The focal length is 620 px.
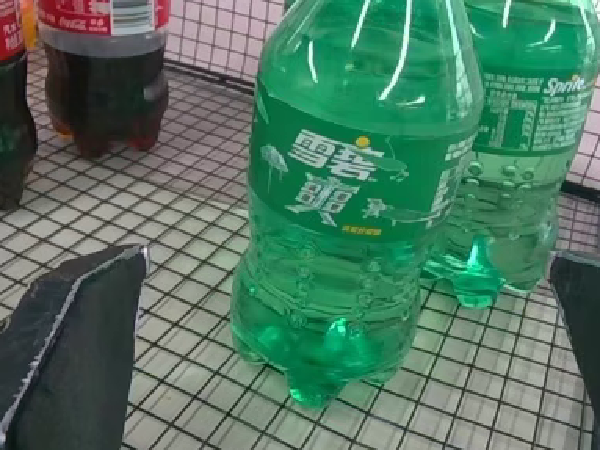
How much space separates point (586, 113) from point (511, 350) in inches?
3.77

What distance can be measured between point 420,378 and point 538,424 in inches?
1.67

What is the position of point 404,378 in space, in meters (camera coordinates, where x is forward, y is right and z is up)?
(0.228, 0.038, -0.056)

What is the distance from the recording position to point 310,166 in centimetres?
16.1

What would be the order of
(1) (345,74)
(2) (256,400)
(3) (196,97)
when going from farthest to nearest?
1. (3) (196,97)
2. (2) (256,400)
3. (1) (345,74)

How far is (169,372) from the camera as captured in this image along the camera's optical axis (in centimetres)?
21.4

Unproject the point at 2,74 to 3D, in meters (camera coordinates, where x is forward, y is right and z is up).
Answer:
(0.249, -0.121, 0.061)

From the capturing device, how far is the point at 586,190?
0.341m

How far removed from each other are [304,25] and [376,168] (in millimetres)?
41

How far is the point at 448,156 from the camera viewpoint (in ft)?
0.528

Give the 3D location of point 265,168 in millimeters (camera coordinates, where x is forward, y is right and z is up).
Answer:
(171, -9, 16)

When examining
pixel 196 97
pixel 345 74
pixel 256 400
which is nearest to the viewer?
pixel 345 74

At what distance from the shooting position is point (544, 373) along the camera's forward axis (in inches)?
9.37

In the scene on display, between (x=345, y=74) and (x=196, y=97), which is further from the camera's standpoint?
(x=196, y=97)

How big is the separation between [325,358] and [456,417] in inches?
2.16

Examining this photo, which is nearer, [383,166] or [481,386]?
[383,166]

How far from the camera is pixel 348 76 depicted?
0.151m

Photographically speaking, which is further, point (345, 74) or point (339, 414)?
point (339, 414)

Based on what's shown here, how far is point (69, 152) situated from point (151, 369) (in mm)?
161

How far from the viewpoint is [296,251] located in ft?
0.586

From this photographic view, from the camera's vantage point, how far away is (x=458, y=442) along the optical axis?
207 millimetres

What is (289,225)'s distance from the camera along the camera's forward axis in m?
0.174

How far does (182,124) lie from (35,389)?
1.041ft
